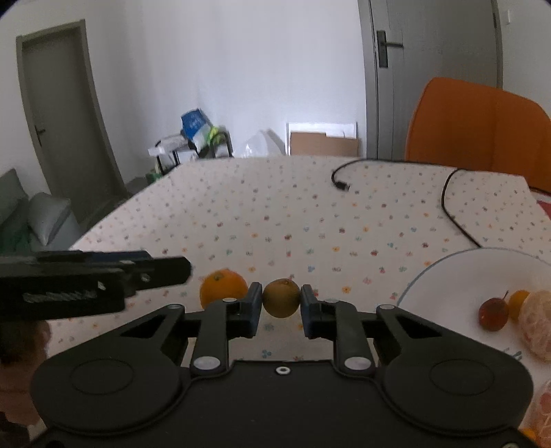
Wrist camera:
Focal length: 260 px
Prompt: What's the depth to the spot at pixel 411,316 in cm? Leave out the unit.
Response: 7.9

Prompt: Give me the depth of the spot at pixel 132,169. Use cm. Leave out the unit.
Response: 235.1

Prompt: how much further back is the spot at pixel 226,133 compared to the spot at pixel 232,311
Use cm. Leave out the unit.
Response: 172.9

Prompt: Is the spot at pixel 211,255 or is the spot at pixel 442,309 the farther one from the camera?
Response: spot at pixel 211,255

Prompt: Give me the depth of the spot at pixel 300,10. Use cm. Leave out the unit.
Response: 113.8

